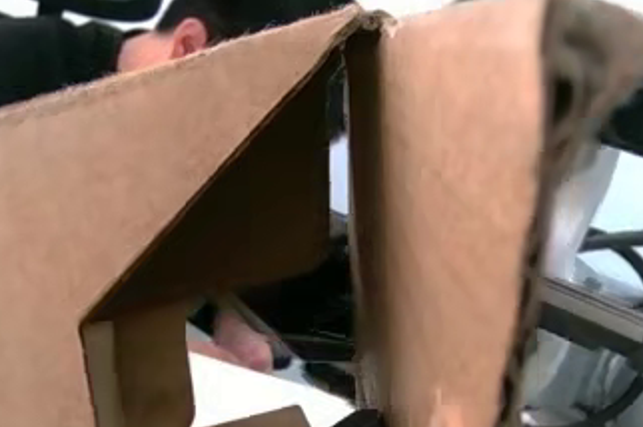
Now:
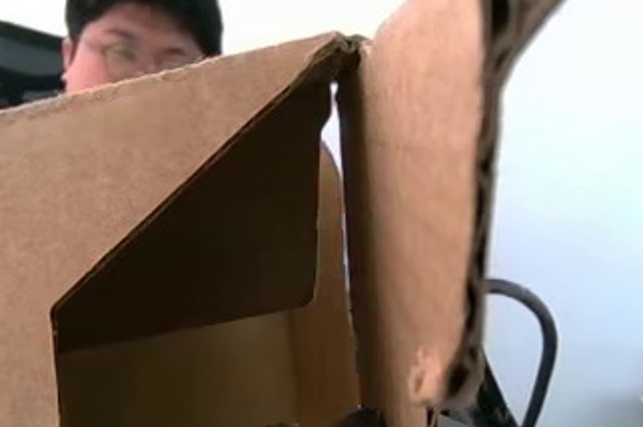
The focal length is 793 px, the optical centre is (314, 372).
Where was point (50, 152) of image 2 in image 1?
moved
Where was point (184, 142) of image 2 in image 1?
moved
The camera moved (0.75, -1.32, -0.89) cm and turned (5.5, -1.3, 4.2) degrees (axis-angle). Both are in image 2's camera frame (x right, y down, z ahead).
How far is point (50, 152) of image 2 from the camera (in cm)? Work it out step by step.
In image 1: it moved, so can't triangulate
Estimated depth ≈ 8.0 cm
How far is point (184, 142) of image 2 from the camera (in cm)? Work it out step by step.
In image 1: it moved, so can't triangulate
Estimated depth ≈ 7.6 cm
